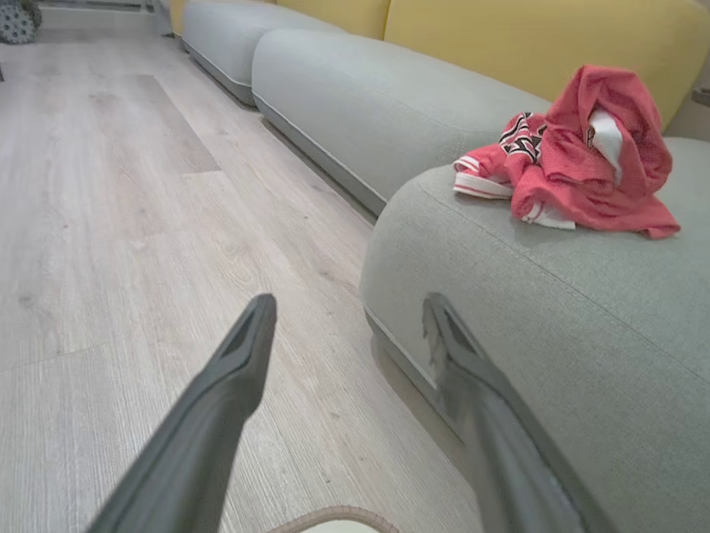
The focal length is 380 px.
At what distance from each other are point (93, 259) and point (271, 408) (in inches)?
20.73

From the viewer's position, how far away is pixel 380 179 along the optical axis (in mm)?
939

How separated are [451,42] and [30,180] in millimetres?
1448

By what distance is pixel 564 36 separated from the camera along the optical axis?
104.2 centimetres

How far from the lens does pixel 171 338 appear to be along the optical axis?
0.67 m

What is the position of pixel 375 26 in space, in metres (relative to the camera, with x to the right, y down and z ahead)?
(0.092, -1.130, 1.728)

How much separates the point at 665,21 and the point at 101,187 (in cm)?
151.6

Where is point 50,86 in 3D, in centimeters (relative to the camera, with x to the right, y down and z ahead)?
(-135.5, -79.9, 161.0)

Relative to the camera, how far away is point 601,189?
39.1cm

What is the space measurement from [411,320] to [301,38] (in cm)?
121.5

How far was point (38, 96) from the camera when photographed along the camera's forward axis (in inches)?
59.08

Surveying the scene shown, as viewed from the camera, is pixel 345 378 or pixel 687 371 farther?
pixel 345 378

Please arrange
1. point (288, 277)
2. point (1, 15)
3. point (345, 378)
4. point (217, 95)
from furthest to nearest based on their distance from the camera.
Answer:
1. point (1, 15)
2. point (217, 95)
3. point (288, 277)
4. point (345, 378)

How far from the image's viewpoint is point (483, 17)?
1.25 m

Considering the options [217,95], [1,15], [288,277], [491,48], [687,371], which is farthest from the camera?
[1,15]

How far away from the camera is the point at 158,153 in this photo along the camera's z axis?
4.059 feet

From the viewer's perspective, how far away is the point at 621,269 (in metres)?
0.38

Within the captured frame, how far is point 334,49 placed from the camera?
1191mm

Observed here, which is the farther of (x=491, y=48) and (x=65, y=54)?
(x=65, y=54)

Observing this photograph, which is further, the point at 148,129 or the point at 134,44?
the point at 134,44

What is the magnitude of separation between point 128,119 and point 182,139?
0.28 metres

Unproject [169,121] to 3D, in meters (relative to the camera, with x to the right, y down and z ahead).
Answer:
(-0.742, -0.581, 1.483)

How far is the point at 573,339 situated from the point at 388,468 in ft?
1.09
